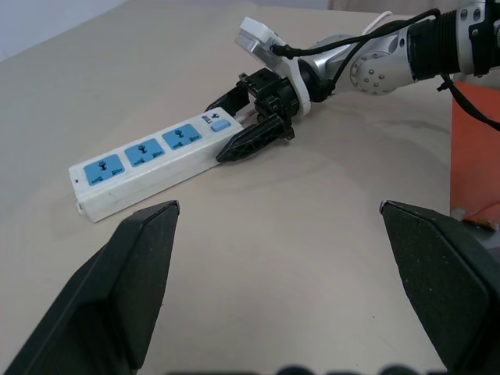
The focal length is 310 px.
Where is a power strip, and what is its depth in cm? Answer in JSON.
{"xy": [123, 176], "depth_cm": 28.4}
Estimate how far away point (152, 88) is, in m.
0.45
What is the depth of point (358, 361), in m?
0.19
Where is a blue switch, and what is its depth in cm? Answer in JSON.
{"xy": [219, 125], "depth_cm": 32.6}
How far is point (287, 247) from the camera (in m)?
0.26
